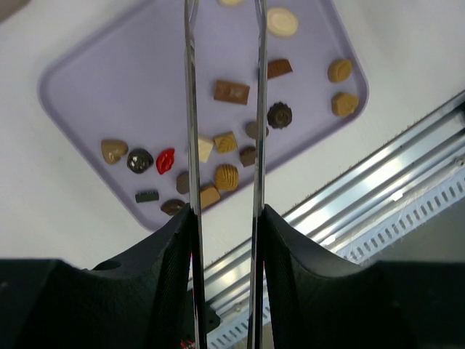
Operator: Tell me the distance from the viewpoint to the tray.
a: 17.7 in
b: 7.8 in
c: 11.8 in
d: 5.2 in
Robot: c
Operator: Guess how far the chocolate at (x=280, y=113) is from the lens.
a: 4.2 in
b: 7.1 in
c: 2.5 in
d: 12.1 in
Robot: d
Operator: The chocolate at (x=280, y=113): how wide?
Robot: 1.0 in
